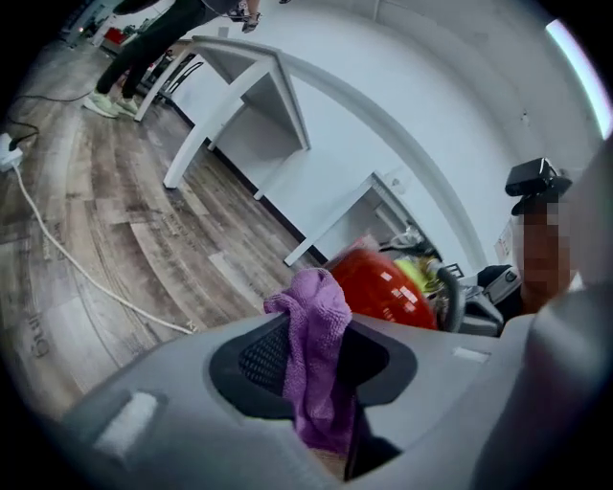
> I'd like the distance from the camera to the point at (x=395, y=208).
Roughly 0.687 meters
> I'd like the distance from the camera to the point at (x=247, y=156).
Roughly 1.286 meters
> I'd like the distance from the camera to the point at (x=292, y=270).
Roughly 0.916 meters
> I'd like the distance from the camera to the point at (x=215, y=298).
Roughly 0.362 meters
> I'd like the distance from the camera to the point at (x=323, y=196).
Roughly 1.264 meters
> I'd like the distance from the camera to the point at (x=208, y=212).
Roughly 0.606 meters
